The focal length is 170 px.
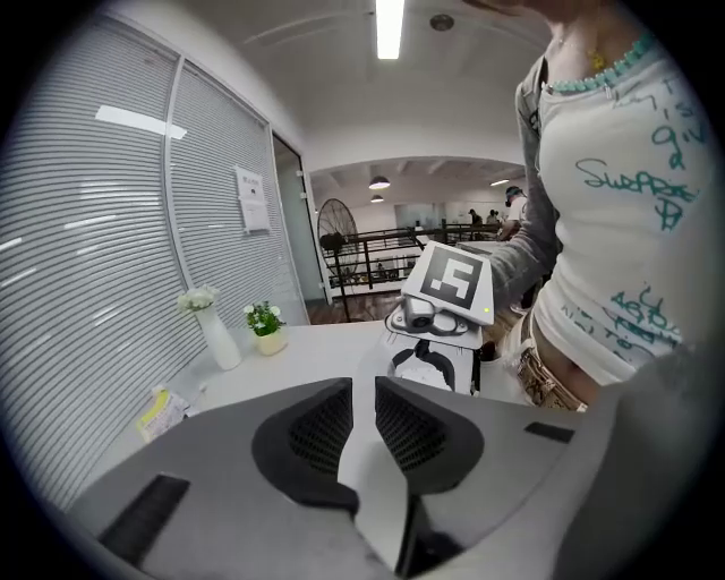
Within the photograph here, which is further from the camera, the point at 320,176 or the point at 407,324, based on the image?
the point at 320,176

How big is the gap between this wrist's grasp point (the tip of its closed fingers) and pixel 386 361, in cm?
5.9

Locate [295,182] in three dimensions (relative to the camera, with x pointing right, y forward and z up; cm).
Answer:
(-103.4, 220.2, 160.2)

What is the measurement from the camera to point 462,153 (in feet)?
6.712

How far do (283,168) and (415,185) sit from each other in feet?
8.967

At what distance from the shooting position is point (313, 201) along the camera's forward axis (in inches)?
95.42

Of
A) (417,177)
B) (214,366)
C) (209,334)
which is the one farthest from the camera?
(417,177)

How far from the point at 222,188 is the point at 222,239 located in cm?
34.2

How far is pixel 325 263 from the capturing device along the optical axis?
270.6 centimetres

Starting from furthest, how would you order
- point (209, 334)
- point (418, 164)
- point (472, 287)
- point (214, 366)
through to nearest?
1. point (418, 164)
2. point (214, 366)
3. point (209, 334)
4. point (472, 287)

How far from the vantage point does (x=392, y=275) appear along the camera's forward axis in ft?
10.601

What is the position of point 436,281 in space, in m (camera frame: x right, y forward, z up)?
(0.070, 0.158, 0.008)

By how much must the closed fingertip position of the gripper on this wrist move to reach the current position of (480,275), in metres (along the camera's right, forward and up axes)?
(0.106, 0.038, 0.067)

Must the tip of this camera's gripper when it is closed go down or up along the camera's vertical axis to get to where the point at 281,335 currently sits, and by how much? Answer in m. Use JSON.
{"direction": "down", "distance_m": 0.122}

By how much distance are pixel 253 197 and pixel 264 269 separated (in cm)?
57.8

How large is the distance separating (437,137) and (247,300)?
3247 mm

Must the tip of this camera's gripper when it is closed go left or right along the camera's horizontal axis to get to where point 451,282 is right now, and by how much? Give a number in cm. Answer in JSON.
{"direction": "right", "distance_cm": 7.6}

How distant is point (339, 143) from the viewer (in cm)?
210.0

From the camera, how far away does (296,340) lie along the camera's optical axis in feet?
2.111

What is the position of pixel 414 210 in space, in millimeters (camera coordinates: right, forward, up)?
(1131, 3597, 1821)

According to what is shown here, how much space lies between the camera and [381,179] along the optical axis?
11.063ft

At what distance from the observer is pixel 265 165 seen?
125.0 centimetres

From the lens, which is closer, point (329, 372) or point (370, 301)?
point (329, 372)

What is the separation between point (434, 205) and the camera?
3.505 metres

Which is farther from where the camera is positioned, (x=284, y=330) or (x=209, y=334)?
(x=284, y=330)

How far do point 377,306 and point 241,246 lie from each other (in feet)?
6.251

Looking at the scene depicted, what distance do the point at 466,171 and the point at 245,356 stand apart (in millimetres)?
4801
